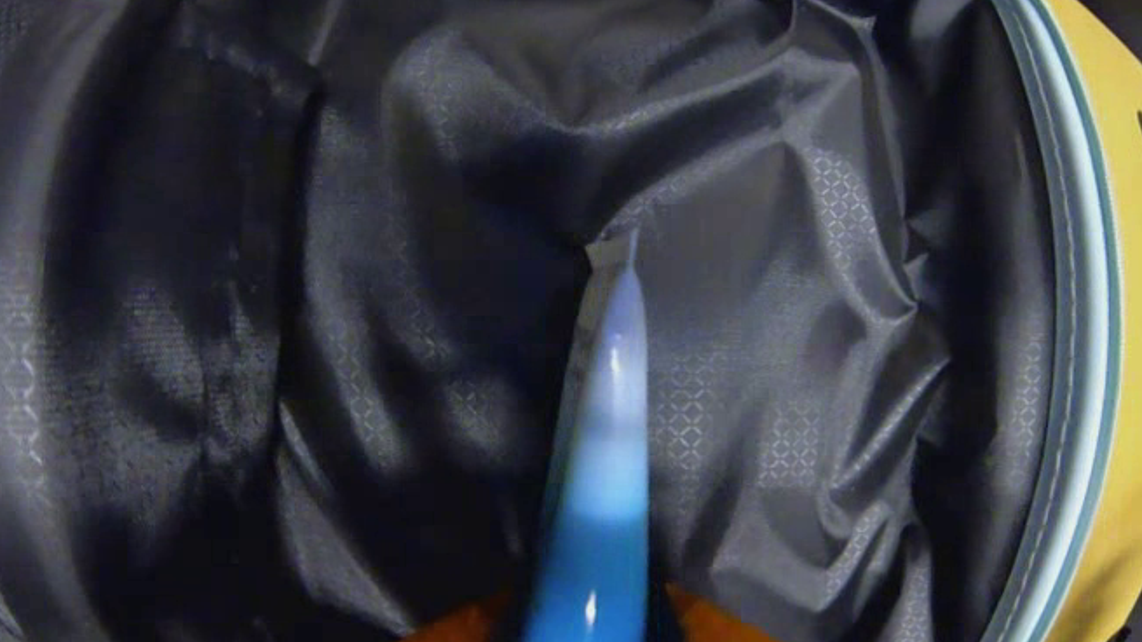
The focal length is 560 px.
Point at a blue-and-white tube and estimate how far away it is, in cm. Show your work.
Location: (602, 499)
Endpoints: (551, 475), (649, 491)
Apparent size = √((649 − 551)² + (491 − 475)²) = 99 px
Actual size ≈ 2.0 cm
Depth = focal length × actual size / apparent size = 560 × 2.0 / 99 = 11.3 cm
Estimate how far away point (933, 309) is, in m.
0.149
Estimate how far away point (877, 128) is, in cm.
14.7
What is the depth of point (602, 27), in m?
0.124
